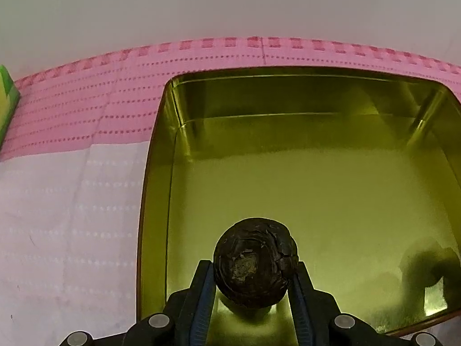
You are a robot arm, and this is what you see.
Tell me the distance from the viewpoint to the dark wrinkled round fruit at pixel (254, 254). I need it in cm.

10.9 cm

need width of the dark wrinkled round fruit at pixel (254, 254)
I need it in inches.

1.3 in

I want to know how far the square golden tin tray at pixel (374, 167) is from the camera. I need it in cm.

19.9 cm

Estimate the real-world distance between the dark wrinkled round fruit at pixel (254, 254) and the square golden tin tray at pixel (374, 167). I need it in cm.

13.8 cm

